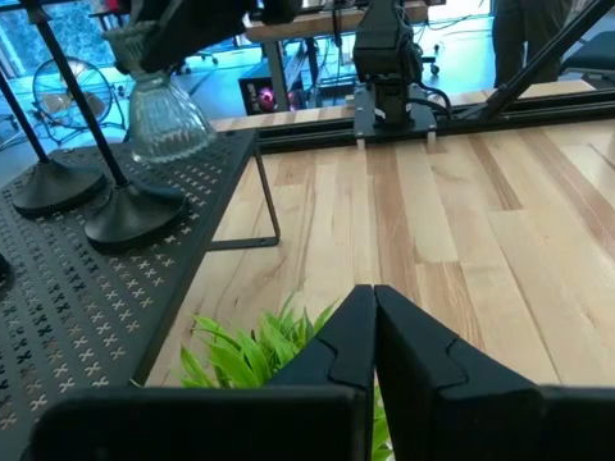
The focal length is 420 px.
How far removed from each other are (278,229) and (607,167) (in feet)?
1.42

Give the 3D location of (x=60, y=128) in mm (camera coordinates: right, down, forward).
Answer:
(-2008, -833, 3532)

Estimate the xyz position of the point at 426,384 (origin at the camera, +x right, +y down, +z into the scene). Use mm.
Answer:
(18, 23, 62)

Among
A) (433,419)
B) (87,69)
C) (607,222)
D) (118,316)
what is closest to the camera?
(433,419)

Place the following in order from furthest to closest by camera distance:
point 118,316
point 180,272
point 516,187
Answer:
point 516,187
point 180,272
point 118,316

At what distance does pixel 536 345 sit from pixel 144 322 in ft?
0.95

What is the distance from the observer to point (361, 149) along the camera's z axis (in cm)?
67.1

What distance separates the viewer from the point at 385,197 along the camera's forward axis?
539 millimetres

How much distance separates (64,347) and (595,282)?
41.2 centimetres

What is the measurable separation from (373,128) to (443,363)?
646 mm

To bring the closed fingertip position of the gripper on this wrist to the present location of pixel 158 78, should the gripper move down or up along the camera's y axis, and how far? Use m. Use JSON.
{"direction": "up", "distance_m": 0.135}

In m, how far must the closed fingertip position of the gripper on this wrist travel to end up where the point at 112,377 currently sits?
0.14

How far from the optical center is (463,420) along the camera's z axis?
4.9 centimetres

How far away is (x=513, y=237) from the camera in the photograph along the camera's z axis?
0.43 metres

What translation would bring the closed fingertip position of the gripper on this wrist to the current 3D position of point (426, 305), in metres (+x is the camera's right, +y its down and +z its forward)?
(0.092, 0.049, 0.268)

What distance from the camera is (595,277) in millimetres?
365

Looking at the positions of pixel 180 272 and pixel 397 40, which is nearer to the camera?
pixel 180 272

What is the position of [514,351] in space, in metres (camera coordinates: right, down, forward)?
(0.167, 0.097, 0.320)

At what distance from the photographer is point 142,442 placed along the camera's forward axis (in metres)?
0.04

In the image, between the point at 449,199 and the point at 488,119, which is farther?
the point at 488,119

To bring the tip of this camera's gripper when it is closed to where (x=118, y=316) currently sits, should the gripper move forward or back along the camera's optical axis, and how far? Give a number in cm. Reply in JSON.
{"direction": "forward", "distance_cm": 11.8}

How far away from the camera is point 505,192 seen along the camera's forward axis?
50.2cm

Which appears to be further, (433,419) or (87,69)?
(87,69)

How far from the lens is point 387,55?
57.8cm

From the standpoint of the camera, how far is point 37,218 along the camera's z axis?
1.107 feet

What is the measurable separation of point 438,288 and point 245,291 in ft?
0.64

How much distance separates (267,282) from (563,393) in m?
0.42
